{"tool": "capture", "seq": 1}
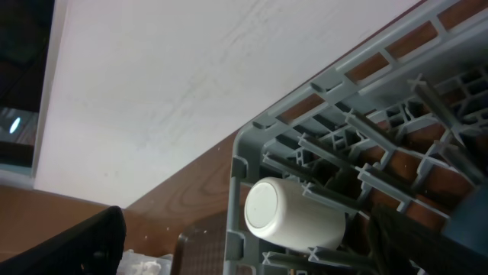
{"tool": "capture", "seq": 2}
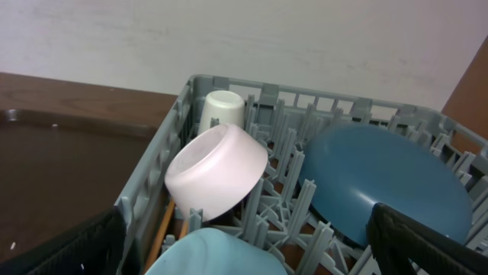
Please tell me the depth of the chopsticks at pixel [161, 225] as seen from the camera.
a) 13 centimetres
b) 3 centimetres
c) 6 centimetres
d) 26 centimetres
d) 26 centimetres

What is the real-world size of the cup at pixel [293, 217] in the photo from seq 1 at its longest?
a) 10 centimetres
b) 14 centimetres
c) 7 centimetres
a) 10 centimetres

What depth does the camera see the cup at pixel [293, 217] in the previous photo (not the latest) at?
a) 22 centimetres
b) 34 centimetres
a) 22 centimetres

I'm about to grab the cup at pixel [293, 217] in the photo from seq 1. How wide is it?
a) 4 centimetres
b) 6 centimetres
b) 6 centimetres

